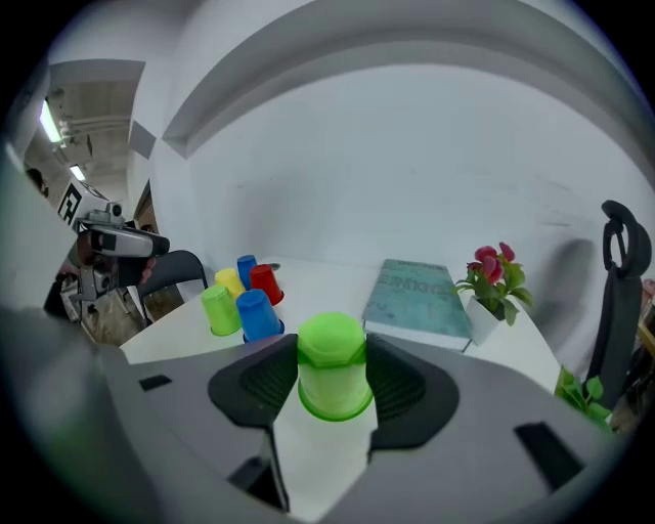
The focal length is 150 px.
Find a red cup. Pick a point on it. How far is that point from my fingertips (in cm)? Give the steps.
Where the fingertips would meet: pixel (321, 332), depth ≈ 10.7 cm
Red cup: pixel (262, 278), depth ≈ 29.6 cm
Forward = object depth − fingertip depth = 29.6 − 10.7 = 18.9 cm
Right of the fingertips ≈ -13.2 cm
Down from the fingertips ≈ -1.5 cm
Distance = √(forward² + right² + down²) = √(18.9² + (-13.2)² + (-1.5)²) = 23.1 cm
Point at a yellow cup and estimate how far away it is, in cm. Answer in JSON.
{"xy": [226, 277], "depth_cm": 28.8}
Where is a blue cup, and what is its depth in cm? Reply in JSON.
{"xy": [260, 322], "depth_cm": 20.8}
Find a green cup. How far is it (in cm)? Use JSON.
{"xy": [219, 306], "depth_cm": 22.2}
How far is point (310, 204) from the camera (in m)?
0.457
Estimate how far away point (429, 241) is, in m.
0.363
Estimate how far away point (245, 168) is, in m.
0.502
